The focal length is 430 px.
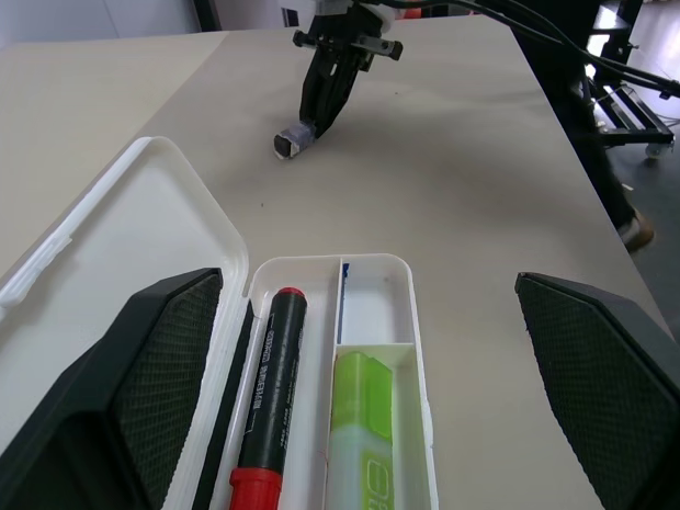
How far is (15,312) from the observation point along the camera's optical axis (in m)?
0.13

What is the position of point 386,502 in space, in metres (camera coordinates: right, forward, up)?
(0.017, 0.154, -0.089)

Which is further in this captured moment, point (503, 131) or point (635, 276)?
point (503, 131)

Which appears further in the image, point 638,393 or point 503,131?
point 503,131

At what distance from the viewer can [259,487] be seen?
16.2 cm

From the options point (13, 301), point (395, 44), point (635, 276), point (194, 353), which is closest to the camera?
point (194, 353)

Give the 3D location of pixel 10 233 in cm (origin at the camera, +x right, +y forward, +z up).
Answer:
(-25.0, 32.5, 1.7)

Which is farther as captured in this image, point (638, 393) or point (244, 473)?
point (244, 473)

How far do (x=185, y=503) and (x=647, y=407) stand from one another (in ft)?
0.52

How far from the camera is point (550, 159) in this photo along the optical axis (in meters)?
0.33

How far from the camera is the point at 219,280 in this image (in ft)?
0.35

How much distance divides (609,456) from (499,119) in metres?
0.37

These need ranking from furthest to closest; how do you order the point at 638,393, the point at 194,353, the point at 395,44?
the point at 395,44, the point at 194,353, the point at 638,393

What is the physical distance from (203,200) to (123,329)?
0.515 feet

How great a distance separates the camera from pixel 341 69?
360 mm

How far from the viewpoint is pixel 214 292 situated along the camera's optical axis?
99 millimetres

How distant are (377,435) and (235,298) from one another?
10.1cm

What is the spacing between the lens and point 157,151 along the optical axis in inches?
7.61

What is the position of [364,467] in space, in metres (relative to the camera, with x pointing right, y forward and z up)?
(0.009, 0.160, -0.079)

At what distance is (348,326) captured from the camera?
8.88 inches

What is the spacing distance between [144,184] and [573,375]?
17.5 cm

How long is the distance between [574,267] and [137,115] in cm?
44.7

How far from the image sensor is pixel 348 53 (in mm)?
351
